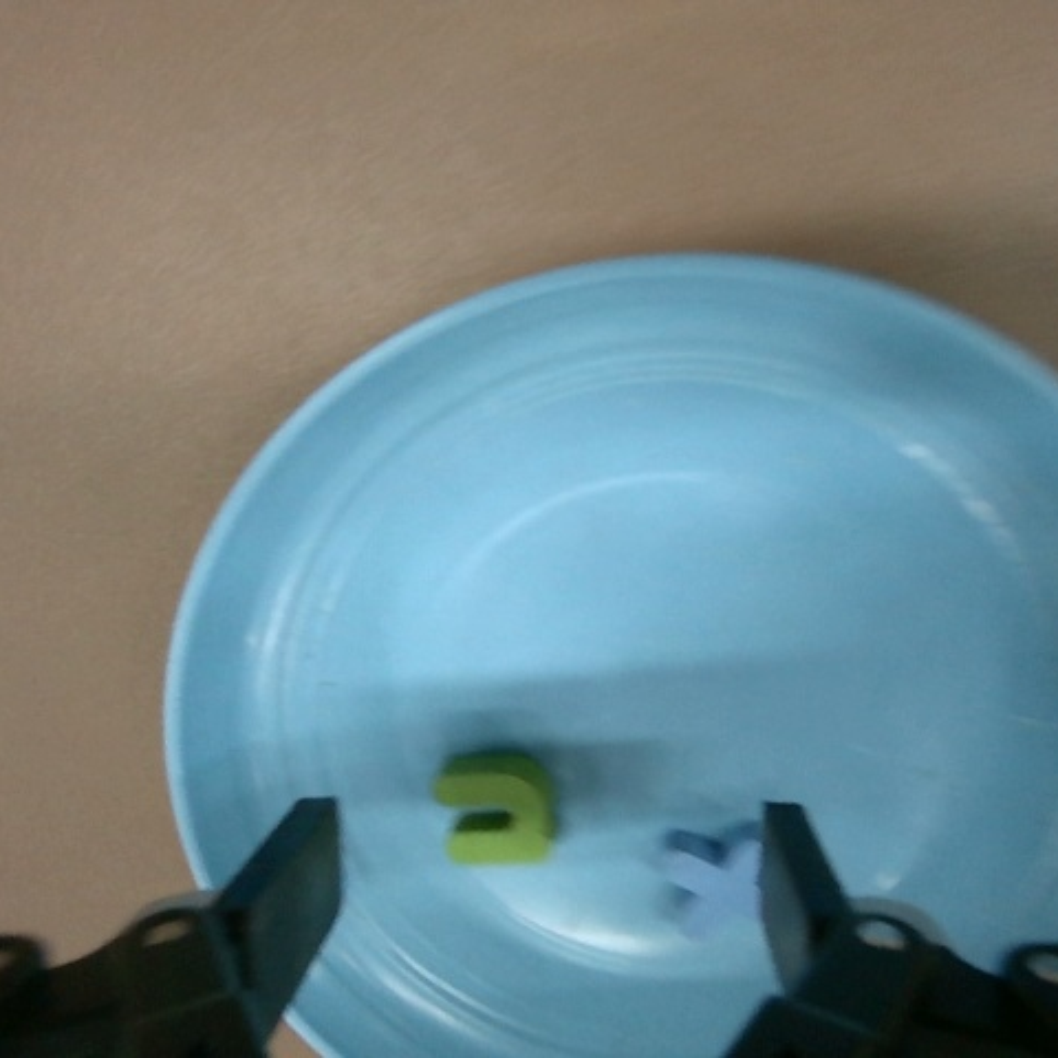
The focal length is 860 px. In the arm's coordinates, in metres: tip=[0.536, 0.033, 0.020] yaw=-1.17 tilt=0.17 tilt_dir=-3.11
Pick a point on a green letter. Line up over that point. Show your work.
Green letter: pixel (499, 805)
Spot straight below the gripper: (559, 806)
Offset right in the image ≈ -0.012 m
Offset up in the image ≈ 0.002 m
Image right, in the arm's axes = (cos(yaw), sin(yaw)) = (cos(-1.17), sin(-1.17)) = (0.390, -0.921)
Image up, in the arm's axes = (-sin(yaw), cos(yaw)) = (0.921, 0.390)
Move = offset right × image right + offset up × image up = -0.012 × (0.390, -0.921) + 0.002 × (0.921, 0.390) = (-0.003, 0.012) m
New position = tip + move = (0.536, 0.033) + (-0.003, 0.012) = (0.533, 0.045) m
Distance to move = √((-0.003)² + 0.012²) = 0.012 m
Already lined up (within 0.02 m)? 0.012 < 0.02, so yes
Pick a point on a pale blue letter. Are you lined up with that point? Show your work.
Pale blue letter: pixel (708, 876)
Spot straight below the gripper: (559, 806)
Offset right in the image ≈ 0.032 m
Offset up in the image ≈ -0.015 m
Image right, in the arm's axes = (cos(yaw), sin(yaw)) = (cos(-1.17), sin(-1.17)) = (0.390, -0.921)
Image up, in the arm's axes = (-sin(yaw), cos(yaw)) = (0.921, 0.390)
Move = offset right × image right + offset up × image up = 0.032 × (0.390, -0.921) + (-0.015) × (0.921, 0.390) = (-0.001, -0.035) m
New position = tip + move = (0.536, 0.033) + (-0.001, -0.035) = (0.535, -0.002) m
Distance to move = √((-0.001)² + (-0.035)²) = 0.035 m
Lined up (within 0.02 m)? 0.035 ≥ 0.02, so no
